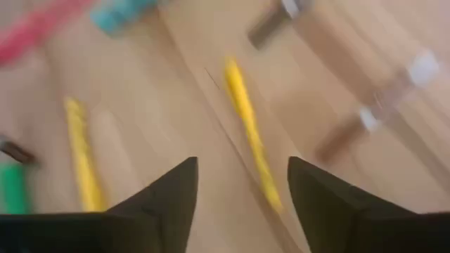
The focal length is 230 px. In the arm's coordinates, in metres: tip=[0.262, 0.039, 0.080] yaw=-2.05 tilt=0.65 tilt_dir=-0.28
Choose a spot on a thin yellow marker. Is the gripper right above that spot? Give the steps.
Thin yellow marker: pixel (251, 133)
Going straight down, the gripper lands at: (251, 178)
Offset right in the image ≈ 0.001 m
Offset up in the image ≈ 0.039 m
Image right, in the arm's axes = (cos(yaw), sin(yaw)) = (cos(-2.05), sin(-2.05)) = (-0.461, -0.887)
Image up, in the arm's axes = (-sin(yaw), cos(yaw)) = (0.887, -0.461)
Move = offset right × image right + offset up × image up = 0.001 × (-0.461, -0.887) + 0.039 × (0.887, -0.461) = (0.034, -0.019) m
Target = tip + move = (0.262, 0.039) + (0.034, -0.019) = (0.296, 0.020) m
Distance to move = √(0.034² + (-0.019)²) = 0.039 m
Lined up (within 0.02 m)? 0.039 ≥ 0.02, so no
